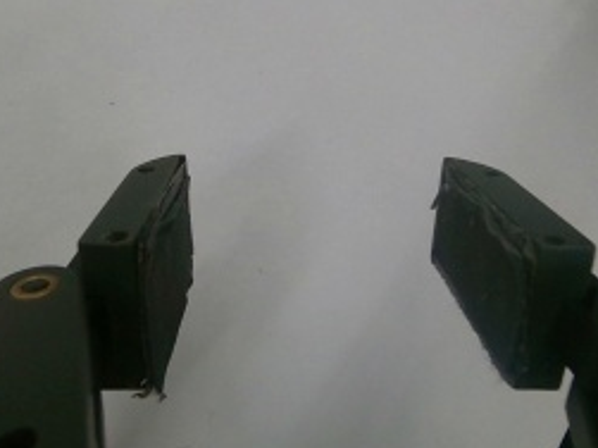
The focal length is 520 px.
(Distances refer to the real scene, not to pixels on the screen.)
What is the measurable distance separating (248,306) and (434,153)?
0.271 ft

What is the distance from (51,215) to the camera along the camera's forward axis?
13.8 cm

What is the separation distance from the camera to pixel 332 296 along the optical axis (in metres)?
0.15

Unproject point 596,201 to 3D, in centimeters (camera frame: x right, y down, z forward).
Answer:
(10.8, -0.8, 19.0)

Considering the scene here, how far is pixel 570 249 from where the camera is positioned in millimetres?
76

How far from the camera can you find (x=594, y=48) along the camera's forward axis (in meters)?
0.21

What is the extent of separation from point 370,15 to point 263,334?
0.12 metres

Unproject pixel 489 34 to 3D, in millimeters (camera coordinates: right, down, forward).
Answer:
(74, -73, 199)

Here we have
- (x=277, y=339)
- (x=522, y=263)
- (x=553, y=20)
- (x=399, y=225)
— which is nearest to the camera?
(x=522, y=263)

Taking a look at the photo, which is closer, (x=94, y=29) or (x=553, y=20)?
(x=94, y=29)

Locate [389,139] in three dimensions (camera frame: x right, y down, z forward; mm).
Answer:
(30, -28, 174)

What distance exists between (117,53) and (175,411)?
0.348 ft

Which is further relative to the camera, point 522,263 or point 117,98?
point 117,98

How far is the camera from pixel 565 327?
0.262 feet

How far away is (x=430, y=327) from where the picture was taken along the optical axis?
0.16 meters

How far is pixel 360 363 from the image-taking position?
0.491ft

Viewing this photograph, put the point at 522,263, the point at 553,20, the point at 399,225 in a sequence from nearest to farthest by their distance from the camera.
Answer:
the point at 522,263 < the point at 399,225 < the point at 553,20

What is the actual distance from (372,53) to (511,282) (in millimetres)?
121

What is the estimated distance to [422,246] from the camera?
0.17 meters

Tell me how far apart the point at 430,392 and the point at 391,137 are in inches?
3.19

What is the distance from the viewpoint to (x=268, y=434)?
138 mm

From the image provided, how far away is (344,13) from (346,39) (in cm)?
1.1
